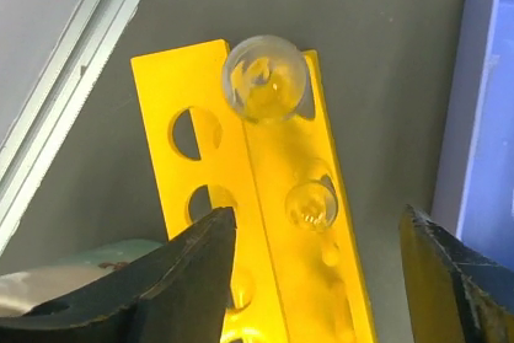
Please estimate the fingertips' distance from the perforated yellow test-tube rack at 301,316. Give it in metres.
0.135 meters

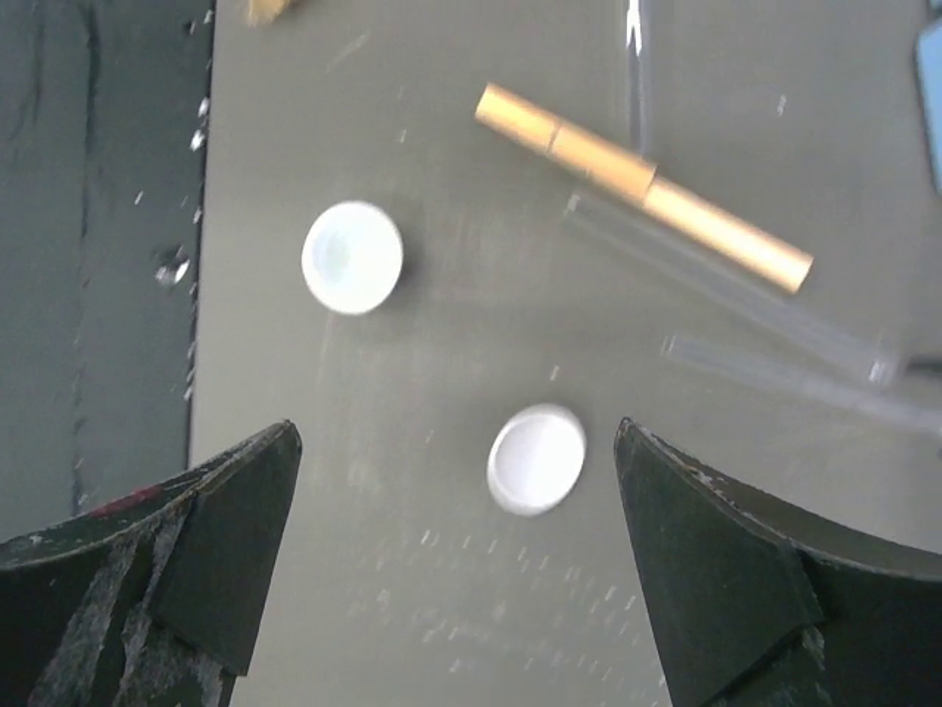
Please estimate the fingertips' distance from the small white cup-like dish at 351,254. Give it in metres.
0.148 meters

